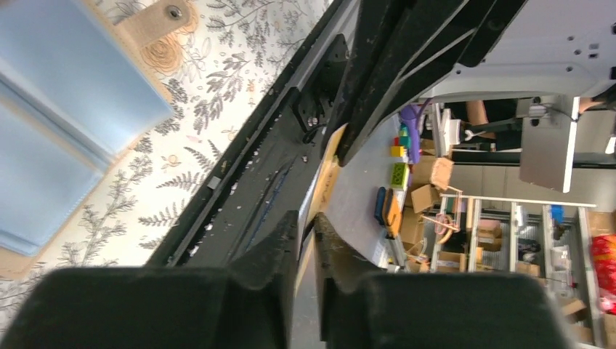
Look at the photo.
Camera-to-surface at (279, 295) range, in cm? Answer in a sentence.

The range from the camera to the surface at (279, 295) is 7.4 cm.

Check whether the camera can see a thin tan card.

Yes.

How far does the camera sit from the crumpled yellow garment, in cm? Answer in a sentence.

I can't answer that: there isn't a crumpled yellow garment in the photo.

